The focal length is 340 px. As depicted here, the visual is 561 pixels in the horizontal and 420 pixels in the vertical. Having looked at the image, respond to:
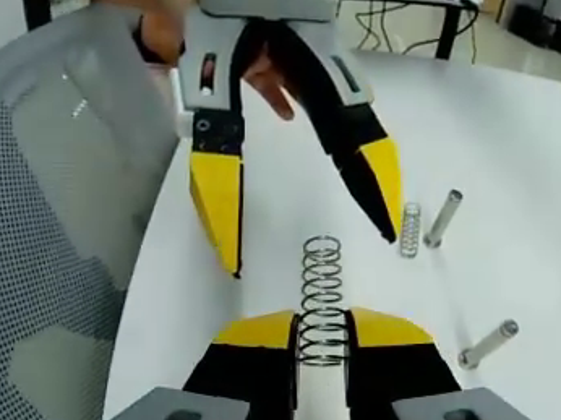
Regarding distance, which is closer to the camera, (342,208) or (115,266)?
(115,266)

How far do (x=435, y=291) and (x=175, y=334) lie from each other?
19.2 cm

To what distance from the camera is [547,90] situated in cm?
53.5

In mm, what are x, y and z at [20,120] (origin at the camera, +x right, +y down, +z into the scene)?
(-194, -57, 194)

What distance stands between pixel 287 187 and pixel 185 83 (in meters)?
0.187

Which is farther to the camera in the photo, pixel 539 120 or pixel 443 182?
pixel 539 120

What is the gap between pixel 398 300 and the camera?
0.238 m

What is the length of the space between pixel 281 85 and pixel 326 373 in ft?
0.607

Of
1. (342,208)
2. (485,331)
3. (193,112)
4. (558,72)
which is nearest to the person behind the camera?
(193,112)

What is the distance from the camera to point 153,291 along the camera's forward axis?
9.45 inches

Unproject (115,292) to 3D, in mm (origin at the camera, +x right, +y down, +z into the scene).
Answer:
(-137, 72, 259)

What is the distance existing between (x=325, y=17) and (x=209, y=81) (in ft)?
0.248

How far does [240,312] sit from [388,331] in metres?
0.157

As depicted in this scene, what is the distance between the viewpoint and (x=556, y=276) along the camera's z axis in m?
0.241

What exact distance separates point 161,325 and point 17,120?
0.591ft

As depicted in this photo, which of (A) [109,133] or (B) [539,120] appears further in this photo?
(B) [539,120]

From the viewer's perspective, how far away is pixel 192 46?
0.148m

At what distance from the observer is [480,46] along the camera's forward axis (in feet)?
9.840

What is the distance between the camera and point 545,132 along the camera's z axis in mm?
415

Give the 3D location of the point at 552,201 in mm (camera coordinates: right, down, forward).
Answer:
(312, 2, 308)

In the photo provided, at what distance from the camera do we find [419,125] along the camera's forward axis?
402mm

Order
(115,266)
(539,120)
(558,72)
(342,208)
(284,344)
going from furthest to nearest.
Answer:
(558,72)
(539,120)
(342,208)
(115,266)
(284,344)

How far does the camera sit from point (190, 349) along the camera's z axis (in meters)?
0.211
